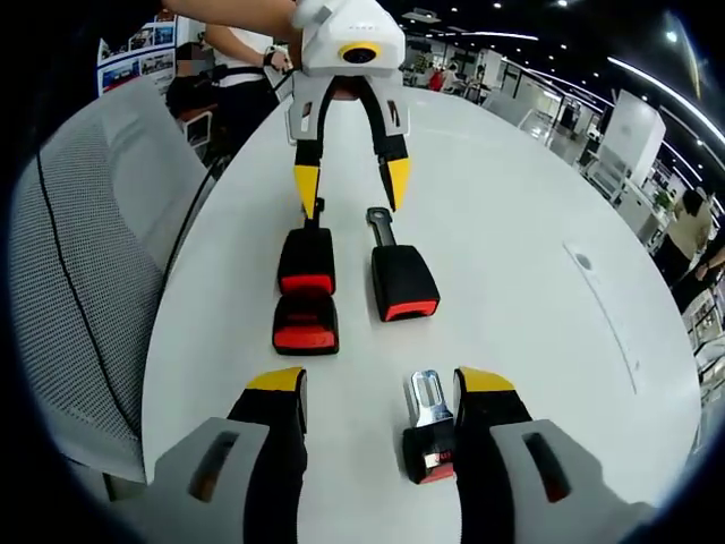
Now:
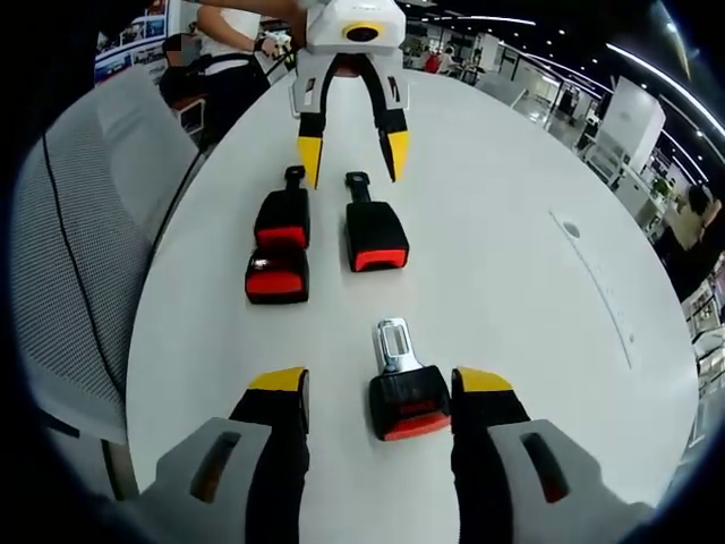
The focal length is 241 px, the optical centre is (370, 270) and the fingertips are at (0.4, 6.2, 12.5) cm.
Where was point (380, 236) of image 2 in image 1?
[409, 284]
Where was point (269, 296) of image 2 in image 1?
[299, 349]
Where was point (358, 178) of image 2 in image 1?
[379, 214]
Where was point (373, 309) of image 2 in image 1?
[404, 361]
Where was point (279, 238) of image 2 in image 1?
[304, 286]
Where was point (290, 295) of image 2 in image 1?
[321, 348]
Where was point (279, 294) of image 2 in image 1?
[310, 348]
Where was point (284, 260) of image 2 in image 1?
[314, 312]
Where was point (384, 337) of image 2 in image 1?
[415, 389]
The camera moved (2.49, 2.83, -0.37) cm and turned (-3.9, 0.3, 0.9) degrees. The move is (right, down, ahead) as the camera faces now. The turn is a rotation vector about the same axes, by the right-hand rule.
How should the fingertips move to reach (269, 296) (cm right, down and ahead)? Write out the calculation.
Match in image 1: (299, 349)
Lens distortion: too large to triangulate
Depth by eye ≈ 17.5 cm
Right of the camera ≈ -7.9 cm
Down from the camera ≈ 2.0 cm
From the fingertips = (right, down, depth) - fingertips = (-7.9, 2.0, 17.5) - (0.4, 6.2, 12.5) = (-8.3, -4.2, 5.0) cm
If I closed now, would that point be between the fingertips? no
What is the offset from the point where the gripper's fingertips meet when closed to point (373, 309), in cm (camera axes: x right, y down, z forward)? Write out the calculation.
Match in image 1: (404, 361)
Lens distortion: too large to triangulate
Depth by eye ≈ 19.6 cm
Right of the camera = (x - centre x) * depth / focal length = (373 - 370) * 19.6 / 241 = 0.2 cm
Down from the camera = (y - centre y) * depth / focal length = (309 - 270) * 19.6 / 241 = 3.2 cm
From the fingertips = (right, down, depth) - fingertips = (0.2, 3.2, 19.6) - (0.4, 6.2, 12.5) = (-0.2, -3.0, 7.1) cm
If I closed now, would that point be between the fingertips? no
